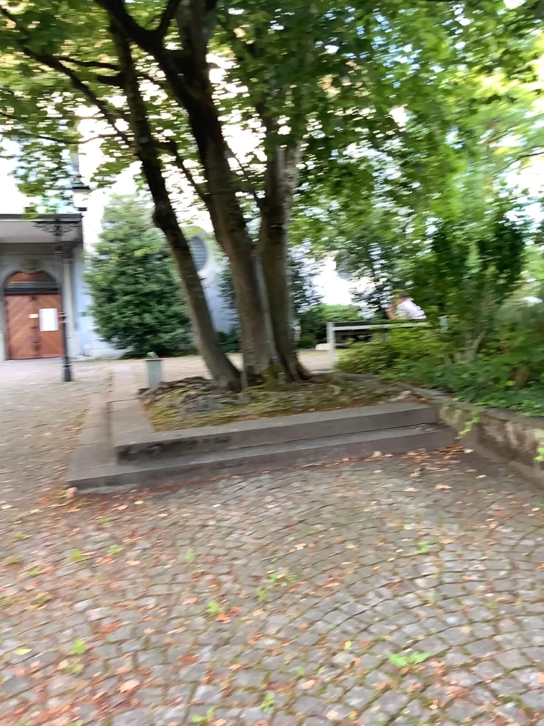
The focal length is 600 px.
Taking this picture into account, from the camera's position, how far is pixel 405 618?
237 cm

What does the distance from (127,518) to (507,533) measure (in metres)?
2.21

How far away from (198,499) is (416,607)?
196cm

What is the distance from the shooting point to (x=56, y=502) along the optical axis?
4137mm

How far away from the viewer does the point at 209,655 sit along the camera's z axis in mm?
2242

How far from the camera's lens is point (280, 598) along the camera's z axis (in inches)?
103

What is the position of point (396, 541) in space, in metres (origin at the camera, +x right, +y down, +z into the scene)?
(0.65, 0.97, 3.13)

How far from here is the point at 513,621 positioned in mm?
2309

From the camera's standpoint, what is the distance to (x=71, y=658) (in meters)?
2.29

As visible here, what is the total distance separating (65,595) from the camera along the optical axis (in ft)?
9.12

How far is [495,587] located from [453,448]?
2.27 m

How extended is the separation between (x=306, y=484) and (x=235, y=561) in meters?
1.29

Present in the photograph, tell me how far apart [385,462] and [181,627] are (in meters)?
2.49

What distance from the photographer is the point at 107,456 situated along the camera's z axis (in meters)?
4.88

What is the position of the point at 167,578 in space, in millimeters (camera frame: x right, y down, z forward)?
(-498, 1073, 2893)

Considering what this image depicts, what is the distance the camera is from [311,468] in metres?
4.65

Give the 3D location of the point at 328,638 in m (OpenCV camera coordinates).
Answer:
(0.22, 1.07, 2.29)
